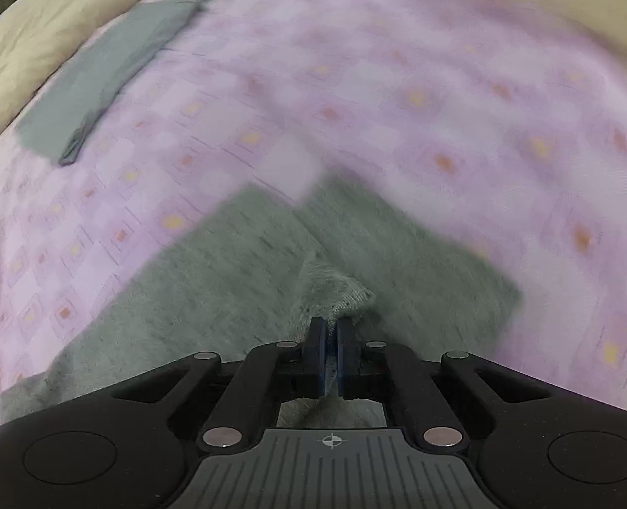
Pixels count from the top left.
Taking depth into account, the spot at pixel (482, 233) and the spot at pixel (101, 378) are 7.8 in apart.
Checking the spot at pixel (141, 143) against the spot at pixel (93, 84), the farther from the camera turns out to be the spot at pixel (93, 84).
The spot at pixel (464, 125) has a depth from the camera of 7.4 in.
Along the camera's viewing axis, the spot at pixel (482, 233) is 6.3 in out.
